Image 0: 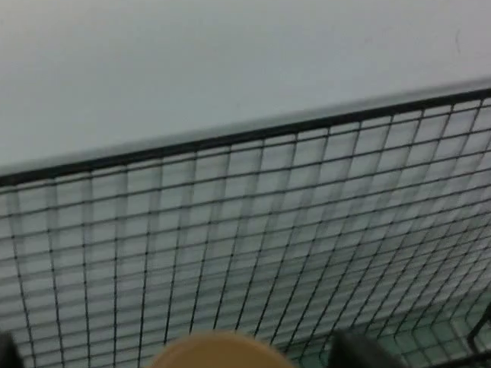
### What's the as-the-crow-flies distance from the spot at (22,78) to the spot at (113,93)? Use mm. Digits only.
32

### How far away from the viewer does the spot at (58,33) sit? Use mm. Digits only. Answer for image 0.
205

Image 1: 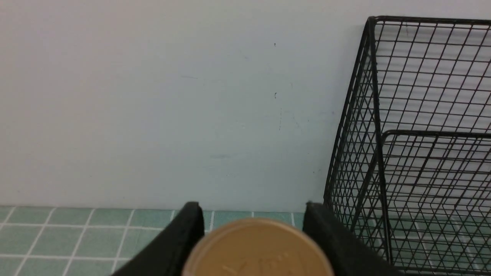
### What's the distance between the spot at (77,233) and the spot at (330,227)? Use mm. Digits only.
380

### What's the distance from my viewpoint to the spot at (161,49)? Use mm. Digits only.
291

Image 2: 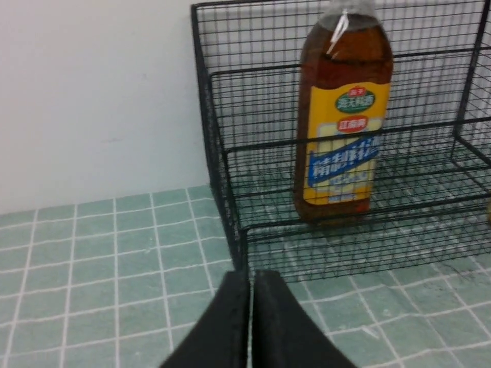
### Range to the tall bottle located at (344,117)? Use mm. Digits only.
425

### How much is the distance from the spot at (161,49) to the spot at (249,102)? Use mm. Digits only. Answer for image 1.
89

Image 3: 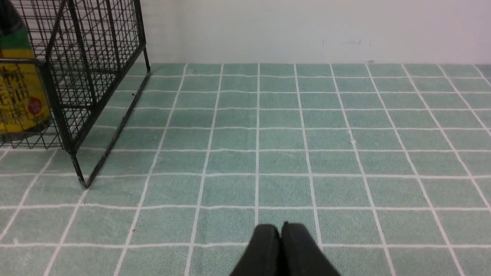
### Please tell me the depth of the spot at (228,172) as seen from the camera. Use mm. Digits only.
393

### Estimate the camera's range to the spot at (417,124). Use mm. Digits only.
452

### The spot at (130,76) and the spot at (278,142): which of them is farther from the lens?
spot at (130,76)

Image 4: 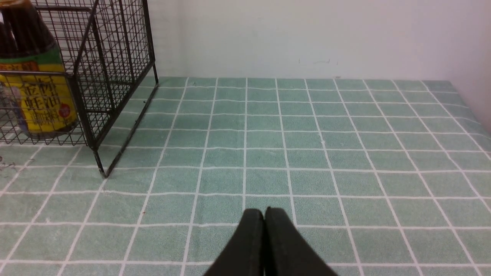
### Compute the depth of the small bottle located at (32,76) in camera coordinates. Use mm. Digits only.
330

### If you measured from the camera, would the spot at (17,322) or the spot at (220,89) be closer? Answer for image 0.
spot at (220,89)

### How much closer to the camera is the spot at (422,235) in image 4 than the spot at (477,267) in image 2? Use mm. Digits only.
203

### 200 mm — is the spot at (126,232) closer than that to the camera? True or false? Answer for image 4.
False.

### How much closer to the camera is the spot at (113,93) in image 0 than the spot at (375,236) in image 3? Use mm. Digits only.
93

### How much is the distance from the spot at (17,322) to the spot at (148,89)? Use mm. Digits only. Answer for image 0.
152

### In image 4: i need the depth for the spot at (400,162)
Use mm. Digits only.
404

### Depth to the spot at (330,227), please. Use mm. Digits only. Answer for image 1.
96

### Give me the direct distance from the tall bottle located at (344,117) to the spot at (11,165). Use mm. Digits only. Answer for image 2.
398

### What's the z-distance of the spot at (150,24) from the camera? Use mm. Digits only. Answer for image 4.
527

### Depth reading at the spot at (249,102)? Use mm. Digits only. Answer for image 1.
320

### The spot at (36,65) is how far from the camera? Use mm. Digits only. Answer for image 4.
330

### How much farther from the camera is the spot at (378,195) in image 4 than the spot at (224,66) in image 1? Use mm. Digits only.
60

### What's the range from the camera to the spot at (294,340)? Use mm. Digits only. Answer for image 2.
81

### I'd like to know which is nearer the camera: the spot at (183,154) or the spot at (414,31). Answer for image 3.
spot at (183,154)

